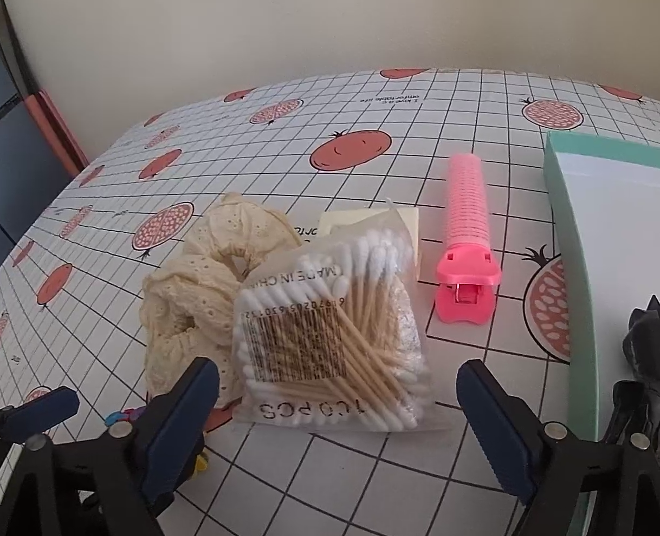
What's the z-distance of the swab bag near <329, 325> from the camera?
=> It's 10.6 centimetres away.
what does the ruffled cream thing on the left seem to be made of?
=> eyelet fabric
Give an estimate of the distance between the scrunchie near <199, 287> and the spot near <578, 266>.
=> Roughly 15.9 centimetres.
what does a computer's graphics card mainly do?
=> it handles drawing images and video for the screen.
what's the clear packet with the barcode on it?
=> it's a bag of cotton swabs with wooden sticks.
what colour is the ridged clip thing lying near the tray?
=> it's bright pink.
The point at <161, 60> vs the spot near <578, 266>: is the first one nearer the camera?
=> no
Kindly provide the distance between the swab bag near <329, 325> and the point at <107, 213>.
=> That's roughly 37.8 centimetres.
